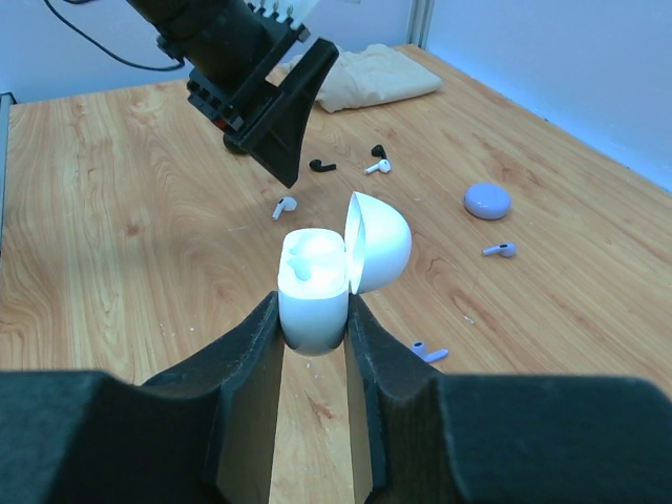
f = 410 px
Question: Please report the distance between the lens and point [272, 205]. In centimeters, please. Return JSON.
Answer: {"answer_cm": 44.6}

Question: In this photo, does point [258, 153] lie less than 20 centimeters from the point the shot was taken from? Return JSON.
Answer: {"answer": false}

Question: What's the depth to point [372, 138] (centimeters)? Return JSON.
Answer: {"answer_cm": 55.5}

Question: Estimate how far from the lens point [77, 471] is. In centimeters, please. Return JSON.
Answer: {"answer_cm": 3.2}

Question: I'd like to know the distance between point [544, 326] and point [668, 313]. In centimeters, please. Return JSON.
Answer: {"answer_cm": 12.1}

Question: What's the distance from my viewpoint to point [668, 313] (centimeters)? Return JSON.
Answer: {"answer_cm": 36.2}

